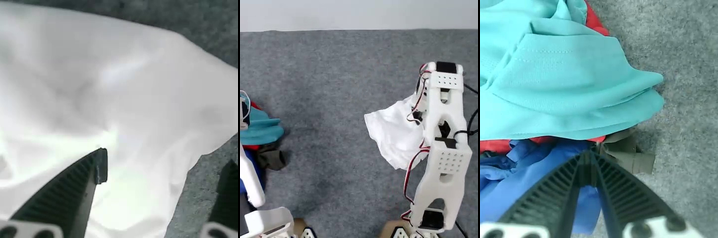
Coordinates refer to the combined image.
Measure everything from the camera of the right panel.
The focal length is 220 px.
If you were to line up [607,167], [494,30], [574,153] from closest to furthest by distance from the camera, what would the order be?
1. [607,167]
2. [494,30]
3. [574,153]

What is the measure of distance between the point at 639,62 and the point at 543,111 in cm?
12.5

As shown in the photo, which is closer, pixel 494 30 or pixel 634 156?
pixel 494 30

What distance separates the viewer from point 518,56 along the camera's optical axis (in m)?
0.132

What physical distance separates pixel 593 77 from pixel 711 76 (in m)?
0.136

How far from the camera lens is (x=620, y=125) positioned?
0.194m

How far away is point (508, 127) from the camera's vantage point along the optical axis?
0.153 metres

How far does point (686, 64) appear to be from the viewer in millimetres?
228

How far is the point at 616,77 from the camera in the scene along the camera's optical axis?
187mm

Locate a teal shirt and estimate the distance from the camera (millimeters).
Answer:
[544,84], 145 millimeters

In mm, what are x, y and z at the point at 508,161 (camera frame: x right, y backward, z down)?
(-91, -228, 43)

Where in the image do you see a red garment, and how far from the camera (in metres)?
(597,24), 0.199 metres

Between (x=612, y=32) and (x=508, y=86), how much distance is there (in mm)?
132

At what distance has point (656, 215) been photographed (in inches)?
3.19

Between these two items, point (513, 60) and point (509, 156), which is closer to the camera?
point (513, 60)

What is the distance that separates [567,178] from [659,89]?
161mm

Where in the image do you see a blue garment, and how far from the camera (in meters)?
(495, 193), 0.163 meters

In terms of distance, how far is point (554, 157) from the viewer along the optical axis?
183 millimetres

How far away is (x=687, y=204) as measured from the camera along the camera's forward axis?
0.254 metres

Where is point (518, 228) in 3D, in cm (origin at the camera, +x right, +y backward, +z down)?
(-2.6, -7.3, 3.6)
